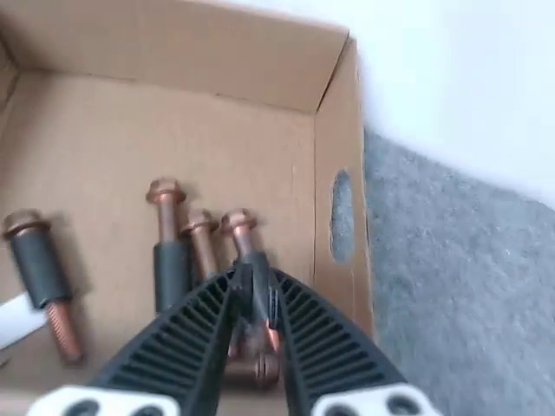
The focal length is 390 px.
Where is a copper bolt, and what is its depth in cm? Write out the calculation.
Position in the image: (165, 194)
Endpoints: (159, 178), (177, 232)
Apparent span = sqrt((177 - 159)^2 + (232 - 178)^2) = 57 px
Physical span ≈ 3.0 cm
Depth = focal length * physical span / apparent span = 390 * 3.0 / 57 = 20.5 cm
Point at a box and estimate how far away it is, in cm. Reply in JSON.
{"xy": [228, 100], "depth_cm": 24.9}
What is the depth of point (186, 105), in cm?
24.1
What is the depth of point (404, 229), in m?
0.243
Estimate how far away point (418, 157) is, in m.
0.270
